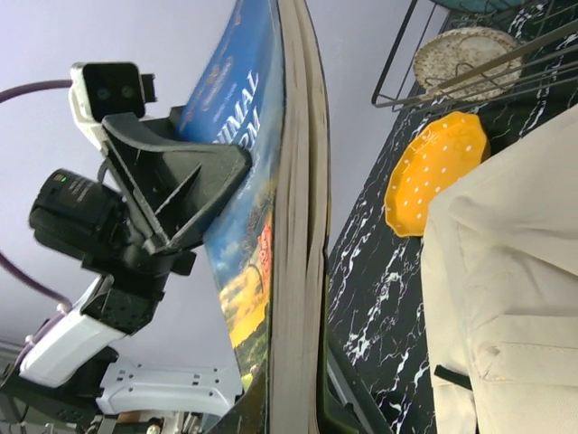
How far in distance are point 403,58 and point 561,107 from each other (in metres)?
0.356

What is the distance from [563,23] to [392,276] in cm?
33.2

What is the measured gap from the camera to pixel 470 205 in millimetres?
310

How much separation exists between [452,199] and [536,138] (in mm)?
87

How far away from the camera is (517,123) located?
37.2cm

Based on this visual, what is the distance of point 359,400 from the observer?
420 millimetres

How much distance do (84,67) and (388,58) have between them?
0.602 meters

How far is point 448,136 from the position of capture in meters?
0.450

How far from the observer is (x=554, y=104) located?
340mm

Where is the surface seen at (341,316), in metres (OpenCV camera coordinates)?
(0.077, 0.148, 0.552)

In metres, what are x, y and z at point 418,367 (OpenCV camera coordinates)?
(0.138, 0.160, 0.384)

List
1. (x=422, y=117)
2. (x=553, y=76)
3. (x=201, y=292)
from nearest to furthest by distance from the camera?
(x=553, y=76)
(x=422, y=117)
(x=201, y=292)

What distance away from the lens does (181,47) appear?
614 millimetres

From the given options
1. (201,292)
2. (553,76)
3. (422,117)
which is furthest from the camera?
(201,292)

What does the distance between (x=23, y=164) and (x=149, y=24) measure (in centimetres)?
31.5

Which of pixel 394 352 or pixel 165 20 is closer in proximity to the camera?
pixel 394 352

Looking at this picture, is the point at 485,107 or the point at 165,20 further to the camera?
the point at 165,20

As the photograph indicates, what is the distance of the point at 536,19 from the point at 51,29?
0.676 meters

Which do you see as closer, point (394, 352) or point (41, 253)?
point (394, 352)

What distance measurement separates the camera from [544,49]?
370 mm

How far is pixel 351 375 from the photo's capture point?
455 millimetres

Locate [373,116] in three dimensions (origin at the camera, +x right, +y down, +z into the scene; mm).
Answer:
(152, -197, 666)

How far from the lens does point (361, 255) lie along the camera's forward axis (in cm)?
55.3
